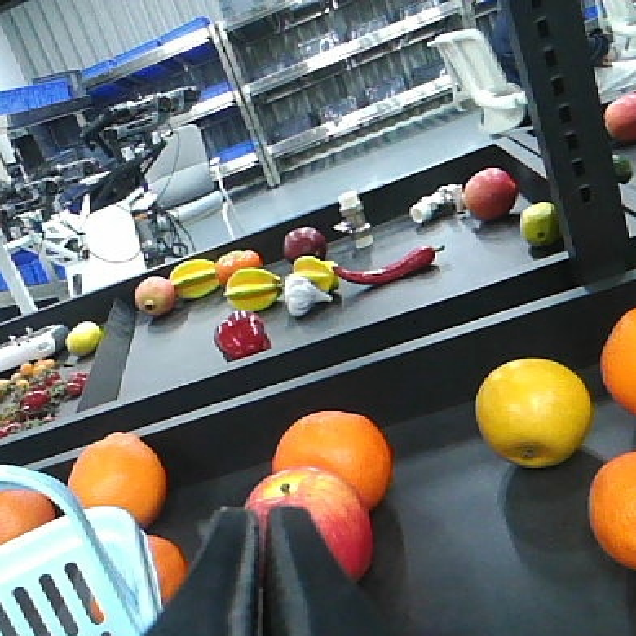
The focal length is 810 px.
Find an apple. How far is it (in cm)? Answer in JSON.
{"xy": [315, 490], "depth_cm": 57.1}
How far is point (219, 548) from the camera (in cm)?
10.3
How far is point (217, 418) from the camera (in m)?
0.815
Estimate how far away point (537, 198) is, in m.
1.229
